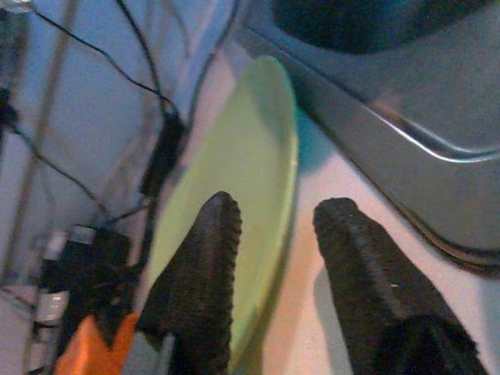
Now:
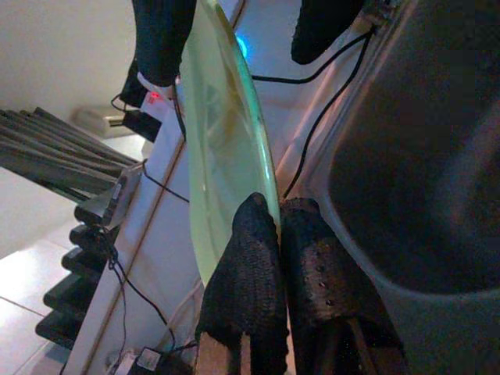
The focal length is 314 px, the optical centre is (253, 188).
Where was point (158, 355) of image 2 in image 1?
[92, 229]
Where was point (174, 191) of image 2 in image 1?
[81, 38]
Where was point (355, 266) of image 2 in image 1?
on the gripper
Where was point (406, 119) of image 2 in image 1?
out of view
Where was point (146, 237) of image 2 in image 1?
[52, 103]
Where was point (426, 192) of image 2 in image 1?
[370, 32]
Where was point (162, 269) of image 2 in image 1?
[81, 140]
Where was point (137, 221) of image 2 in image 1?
[35, 81]
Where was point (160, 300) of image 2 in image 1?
[84, 175]
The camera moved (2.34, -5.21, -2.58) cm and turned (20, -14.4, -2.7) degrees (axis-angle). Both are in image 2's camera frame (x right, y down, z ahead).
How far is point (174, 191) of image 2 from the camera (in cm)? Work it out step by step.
In image 1: (81, 38)
Lens distortion: small
With the camera's turn undone = (81, 38) rotated by (-20, 14.4, 2.7) degrees = (187, 160)
Shift in y = 160 - 191 = -31 px
Pixels from centre = 160 - 188 = -28 px
Depth = (focal length * move down - pixels from centre * move ahead) / shift = (314 * (-5.21) - (-28) * (-2.58)) / (-31) = (-1635.94 - 72.24) / (-31) = -1708.18 / (-31) = 55.1 cm
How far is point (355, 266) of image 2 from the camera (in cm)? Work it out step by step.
In image 1: it moves with the camera, so can't triangulate
Estimated depth: about 6.7 cm
